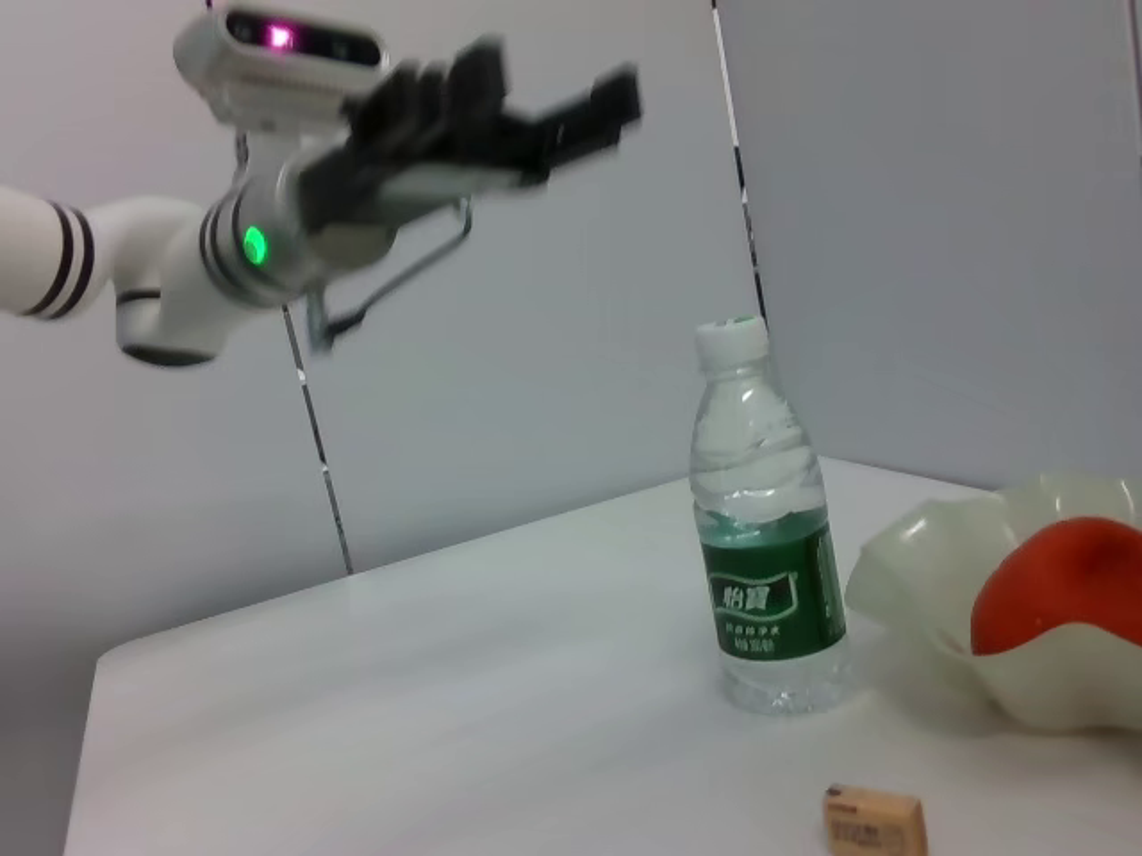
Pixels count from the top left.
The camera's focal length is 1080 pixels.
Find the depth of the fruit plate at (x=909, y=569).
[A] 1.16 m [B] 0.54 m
B
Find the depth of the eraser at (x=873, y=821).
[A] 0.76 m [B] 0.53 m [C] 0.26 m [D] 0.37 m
D
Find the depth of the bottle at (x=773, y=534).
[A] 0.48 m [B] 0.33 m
A
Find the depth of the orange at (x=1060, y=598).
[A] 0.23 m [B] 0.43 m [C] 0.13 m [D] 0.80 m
B
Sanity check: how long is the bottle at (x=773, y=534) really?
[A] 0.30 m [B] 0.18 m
B
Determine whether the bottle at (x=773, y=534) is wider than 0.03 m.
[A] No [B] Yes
B
